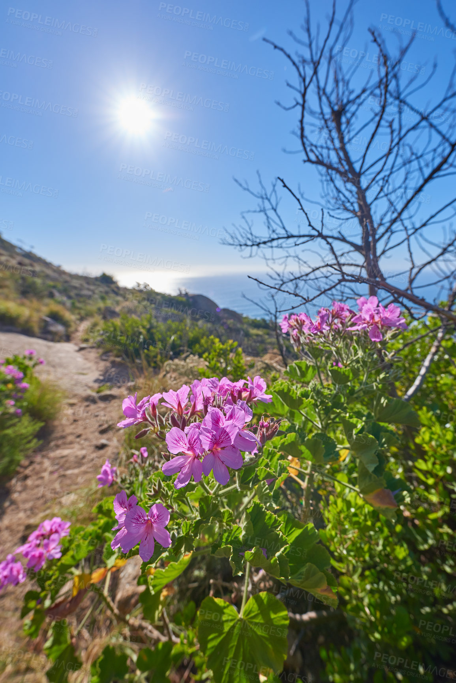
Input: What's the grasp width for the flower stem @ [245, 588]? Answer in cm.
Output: 0.3 cm.
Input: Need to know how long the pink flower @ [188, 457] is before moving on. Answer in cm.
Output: 3.6 cm.
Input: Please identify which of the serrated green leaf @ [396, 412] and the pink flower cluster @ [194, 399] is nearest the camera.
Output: The pink flower cluster.
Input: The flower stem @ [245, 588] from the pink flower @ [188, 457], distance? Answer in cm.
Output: 11.7 cm.
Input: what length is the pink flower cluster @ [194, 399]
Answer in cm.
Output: 10.7 cm.
